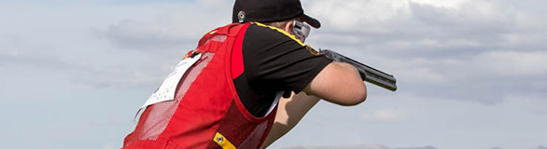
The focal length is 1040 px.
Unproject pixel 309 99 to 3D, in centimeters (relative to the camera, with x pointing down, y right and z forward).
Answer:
(16, 23, 665)

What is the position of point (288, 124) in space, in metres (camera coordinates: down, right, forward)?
(0.32, 0.10, 6.70)

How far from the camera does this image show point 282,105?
22.1 feet

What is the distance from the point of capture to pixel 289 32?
595 cm

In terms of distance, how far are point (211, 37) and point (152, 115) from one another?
21.3 inches

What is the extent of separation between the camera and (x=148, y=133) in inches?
223

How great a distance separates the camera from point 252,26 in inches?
223

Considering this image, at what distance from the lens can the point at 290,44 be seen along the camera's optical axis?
5.54 meters

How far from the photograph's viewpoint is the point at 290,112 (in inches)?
263

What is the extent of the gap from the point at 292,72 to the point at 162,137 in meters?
0.78

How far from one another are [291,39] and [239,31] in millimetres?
293

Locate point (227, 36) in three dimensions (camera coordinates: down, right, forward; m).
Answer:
(-0.21, -0.25, 5.69)

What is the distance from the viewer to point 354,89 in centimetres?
547

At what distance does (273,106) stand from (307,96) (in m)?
0.94

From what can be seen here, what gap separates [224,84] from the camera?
5514mm

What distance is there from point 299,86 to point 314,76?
10 centimetres

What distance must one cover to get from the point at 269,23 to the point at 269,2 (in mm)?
121

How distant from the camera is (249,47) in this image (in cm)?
554
